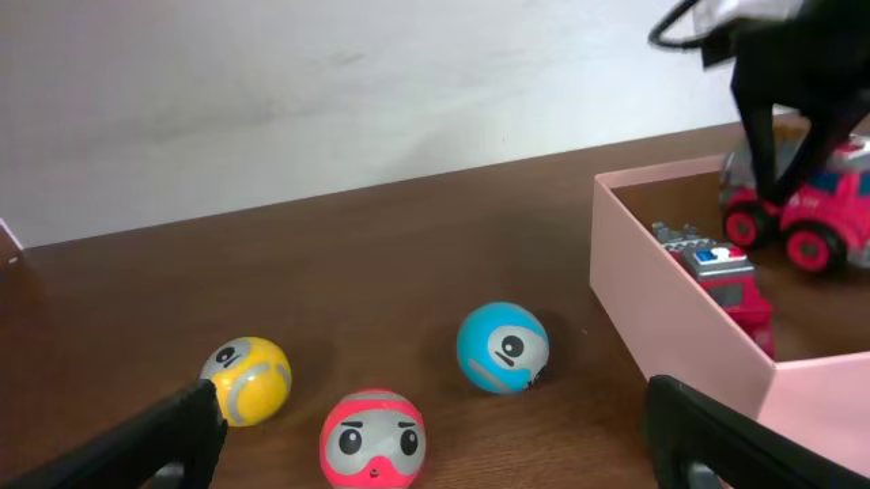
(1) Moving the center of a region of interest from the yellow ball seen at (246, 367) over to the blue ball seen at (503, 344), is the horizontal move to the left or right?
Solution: right
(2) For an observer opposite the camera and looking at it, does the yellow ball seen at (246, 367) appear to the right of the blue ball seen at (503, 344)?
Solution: yes
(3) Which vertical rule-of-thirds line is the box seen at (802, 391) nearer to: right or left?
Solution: right
